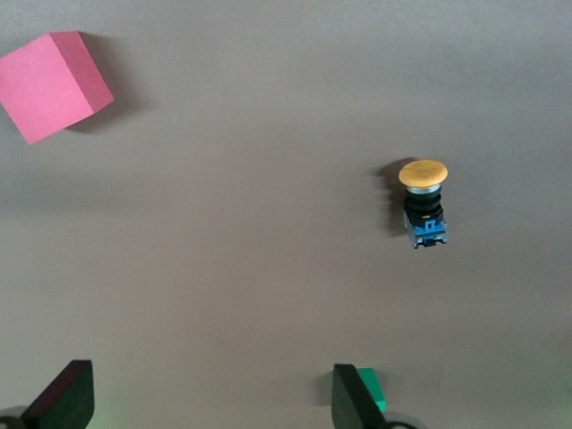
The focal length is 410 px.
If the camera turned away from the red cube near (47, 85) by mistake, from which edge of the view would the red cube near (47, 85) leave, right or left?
Left
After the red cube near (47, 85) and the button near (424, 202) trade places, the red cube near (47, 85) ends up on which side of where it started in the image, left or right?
Right
